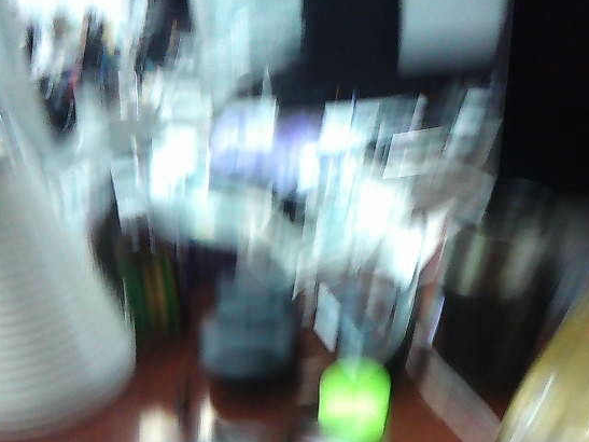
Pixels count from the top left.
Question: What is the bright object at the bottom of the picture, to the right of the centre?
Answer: It appears to be a vivid lime-green cap or lid, although it is blurred.

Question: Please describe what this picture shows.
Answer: The picture is a heavily motion-blurred view of a cluttered reddish-brown surface, with a large white ribbed object on the left, a dark object near the centre, a bright green item at the bottom, part of a yellowish object on the right, and a jumble of pale shapes behind them.

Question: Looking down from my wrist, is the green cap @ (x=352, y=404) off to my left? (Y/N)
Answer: N

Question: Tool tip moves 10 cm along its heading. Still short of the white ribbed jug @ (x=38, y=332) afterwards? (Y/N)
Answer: Y

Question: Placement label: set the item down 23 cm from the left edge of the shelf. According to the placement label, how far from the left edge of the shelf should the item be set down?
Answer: The item should be set down 23 cm from the left edge of the shelf.

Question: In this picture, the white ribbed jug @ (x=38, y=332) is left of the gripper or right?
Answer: left

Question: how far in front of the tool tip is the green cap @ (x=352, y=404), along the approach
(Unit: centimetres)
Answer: 17.3 cm

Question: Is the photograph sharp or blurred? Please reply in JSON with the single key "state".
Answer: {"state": "blurred"}

